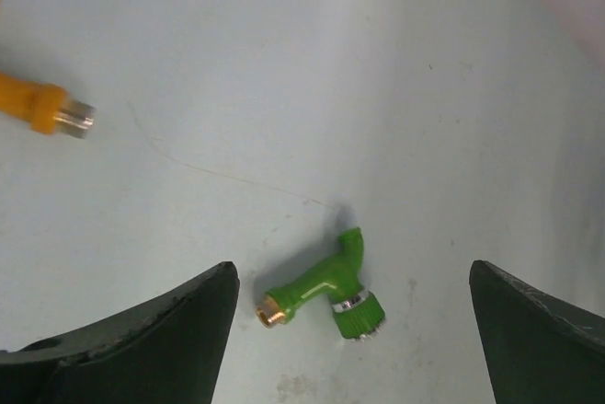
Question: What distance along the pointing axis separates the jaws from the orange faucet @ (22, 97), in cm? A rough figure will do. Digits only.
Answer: 10

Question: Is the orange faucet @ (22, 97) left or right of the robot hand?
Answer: left

